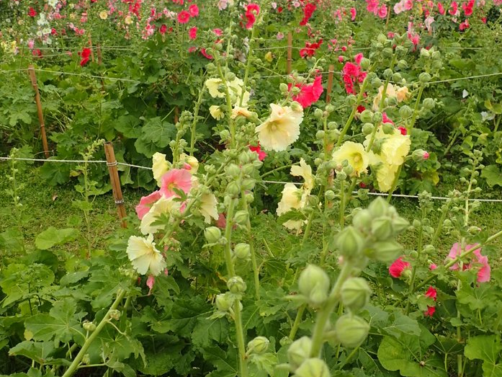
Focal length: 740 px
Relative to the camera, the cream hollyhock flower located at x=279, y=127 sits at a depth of 131cm.
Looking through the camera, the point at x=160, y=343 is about 127cm away.
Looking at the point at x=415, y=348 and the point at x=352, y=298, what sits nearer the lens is the point at x=352, y=298.
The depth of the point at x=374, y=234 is 77cm.
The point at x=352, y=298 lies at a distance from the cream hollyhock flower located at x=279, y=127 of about 59cm.
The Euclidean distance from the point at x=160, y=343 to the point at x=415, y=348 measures 43cm.
